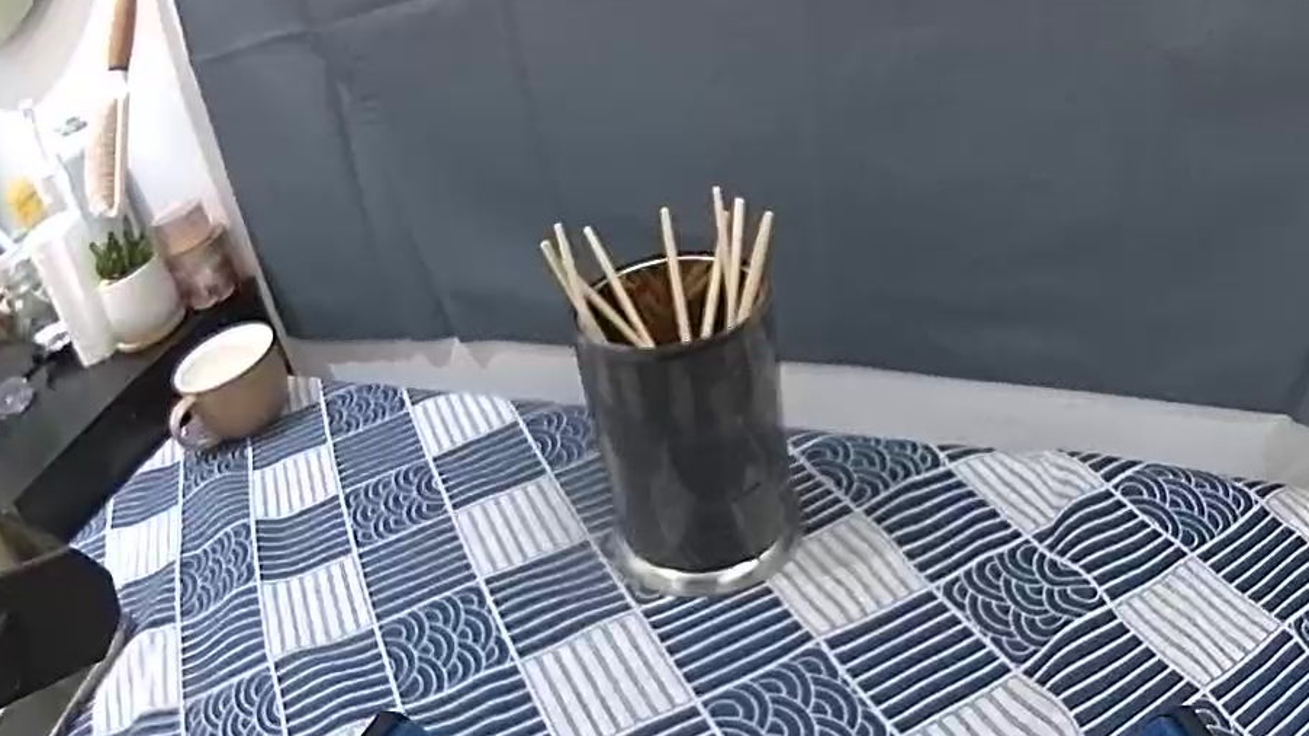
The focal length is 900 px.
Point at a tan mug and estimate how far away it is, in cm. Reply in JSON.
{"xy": [231, 388], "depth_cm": 64.0}
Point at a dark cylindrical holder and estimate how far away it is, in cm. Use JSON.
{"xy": [690, 420], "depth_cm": 44.2}
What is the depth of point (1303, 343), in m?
0.523
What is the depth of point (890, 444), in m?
0.594
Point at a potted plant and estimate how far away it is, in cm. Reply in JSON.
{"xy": [134, 282], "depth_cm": 67.2}
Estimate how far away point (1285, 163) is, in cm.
45.5
